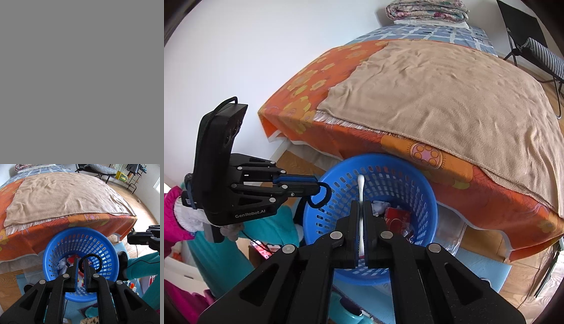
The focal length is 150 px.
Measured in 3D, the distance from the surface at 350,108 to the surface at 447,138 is 0.208 meters.
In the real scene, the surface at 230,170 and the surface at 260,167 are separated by 0.045 meters, point to point.
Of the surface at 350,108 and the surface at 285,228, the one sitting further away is the surface at 285,228.
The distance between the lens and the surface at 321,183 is 0.199 meters.
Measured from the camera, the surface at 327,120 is 0.334 meters away.
